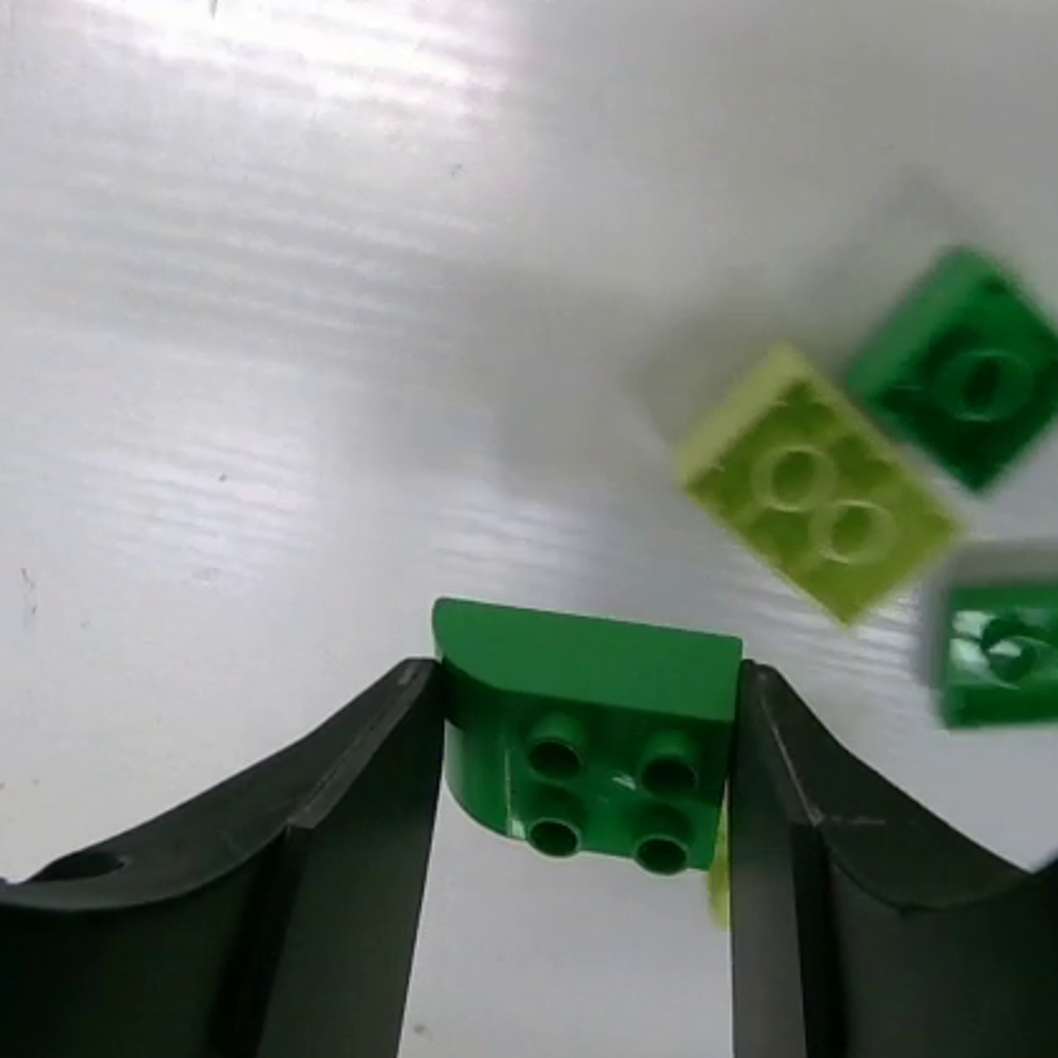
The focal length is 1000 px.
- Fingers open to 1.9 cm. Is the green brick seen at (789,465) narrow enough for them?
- no
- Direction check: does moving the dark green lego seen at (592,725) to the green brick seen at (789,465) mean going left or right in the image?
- right
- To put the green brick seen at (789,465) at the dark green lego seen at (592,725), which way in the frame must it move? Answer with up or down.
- down
